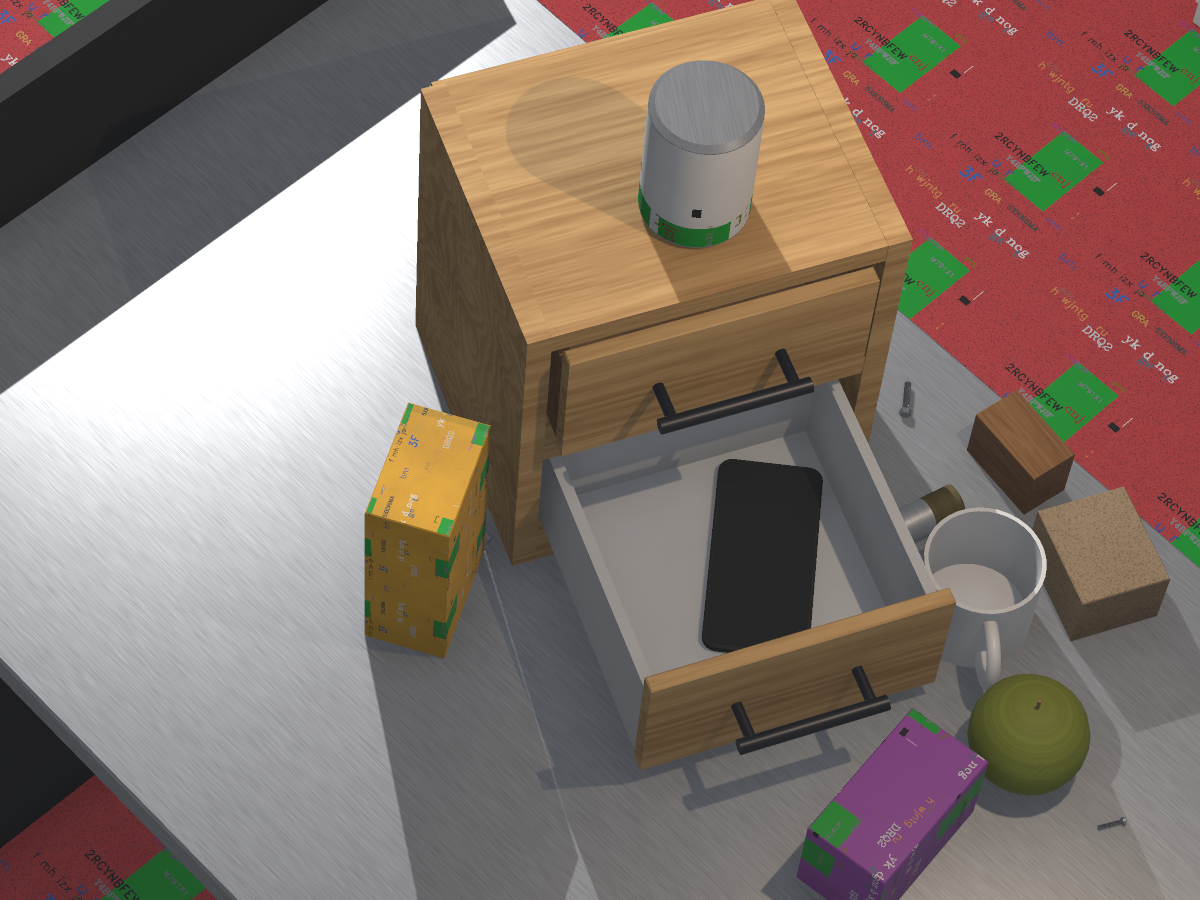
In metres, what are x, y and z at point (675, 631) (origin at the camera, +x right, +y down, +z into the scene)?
(0.052, 0.125, 2.577)

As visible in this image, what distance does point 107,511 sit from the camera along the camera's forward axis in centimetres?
262.6

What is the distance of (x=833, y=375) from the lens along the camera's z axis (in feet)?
8.30

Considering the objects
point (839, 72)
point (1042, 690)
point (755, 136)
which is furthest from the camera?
point (839, 72)

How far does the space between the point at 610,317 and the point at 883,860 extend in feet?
1.30

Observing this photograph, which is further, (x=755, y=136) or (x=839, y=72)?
(x=839, y=72)

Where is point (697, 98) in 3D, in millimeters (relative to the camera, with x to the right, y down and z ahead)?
(61, -221, 2355)

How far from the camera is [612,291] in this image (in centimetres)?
240.7

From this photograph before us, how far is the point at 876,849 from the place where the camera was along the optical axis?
95.87 inches

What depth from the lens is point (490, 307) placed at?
245.8 cm

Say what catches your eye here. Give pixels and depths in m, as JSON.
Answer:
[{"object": "box", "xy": [426, 529], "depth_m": 2.440}, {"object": "bolt", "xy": [906, 401], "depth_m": 2.704}]

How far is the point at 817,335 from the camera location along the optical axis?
8.129ft

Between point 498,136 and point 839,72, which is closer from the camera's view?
point 498,136

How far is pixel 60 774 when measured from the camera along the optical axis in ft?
11.38

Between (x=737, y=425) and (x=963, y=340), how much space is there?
1248 mm

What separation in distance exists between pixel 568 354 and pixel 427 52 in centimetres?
52.6

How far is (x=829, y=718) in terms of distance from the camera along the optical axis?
8.134ft

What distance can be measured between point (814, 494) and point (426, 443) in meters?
0.31
